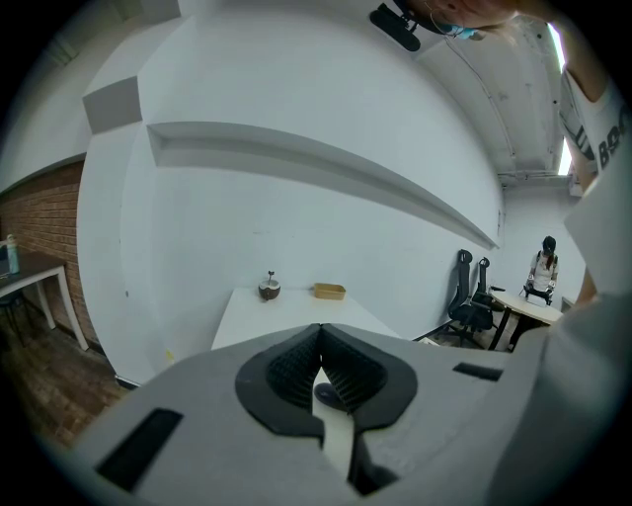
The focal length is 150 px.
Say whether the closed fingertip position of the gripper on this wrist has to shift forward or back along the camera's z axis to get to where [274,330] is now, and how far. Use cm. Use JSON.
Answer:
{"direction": "forward", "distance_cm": 34.2}

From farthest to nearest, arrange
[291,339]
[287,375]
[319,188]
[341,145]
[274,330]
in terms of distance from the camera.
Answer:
[319,188] > [341,145] > [274,330] > [291,339] > [287,375]

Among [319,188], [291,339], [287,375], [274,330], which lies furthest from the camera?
[319,188]

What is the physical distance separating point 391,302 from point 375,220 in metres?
0.709

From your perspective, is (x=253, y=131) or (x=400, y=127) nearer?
(x=253, y=131)

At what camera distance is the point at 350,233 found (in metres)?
0.892

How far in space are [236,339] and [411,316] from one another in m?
1.585

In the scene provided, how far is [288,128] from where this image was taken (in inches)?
21.26

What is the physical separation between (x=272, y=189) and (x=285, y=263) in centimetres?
39.4

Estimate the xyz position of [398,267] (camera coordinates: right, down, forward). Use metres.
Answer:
(0.637, 0.132, 1.096)

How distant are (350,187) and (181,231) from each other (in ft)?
3.147

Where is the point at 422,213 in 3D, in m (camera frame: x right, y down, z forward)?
(0.902, -0.319, 1.123)

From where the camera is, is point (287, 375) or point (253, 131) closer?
point (287, 375)

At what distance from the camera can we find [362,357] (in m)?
0.061

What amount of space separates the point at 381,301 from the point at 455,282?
1469 millimetres

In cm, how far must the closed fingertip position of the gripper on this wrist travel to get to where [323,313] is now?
55.1

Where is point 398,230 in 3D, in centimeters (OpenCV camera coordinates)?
(60.3, -15.0, 103.7)

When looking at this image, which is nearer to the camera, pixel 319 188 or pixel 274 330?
pixel 274 330

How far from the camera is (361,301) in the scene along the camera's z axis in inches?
39.87

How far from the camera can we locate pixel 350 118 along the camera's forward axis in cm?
62.2

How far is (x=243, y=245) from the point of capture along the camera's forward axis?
70.5cm

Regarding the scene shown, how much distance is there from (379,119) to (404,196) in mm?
581

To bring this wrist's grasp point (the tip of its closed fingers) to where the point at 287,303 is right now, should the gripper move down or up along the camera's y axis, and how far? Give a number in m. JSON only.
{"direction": "down", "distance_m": 0.191}

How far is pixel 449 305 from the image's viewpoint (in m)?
1.501

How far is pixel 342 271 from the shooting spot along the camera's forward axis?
911 mm

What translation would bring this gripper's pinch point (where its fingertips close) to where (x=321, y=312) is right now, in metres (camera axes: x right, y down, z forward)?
(0.006, 0.218, 0.512)

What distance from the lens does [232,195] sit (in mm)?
652
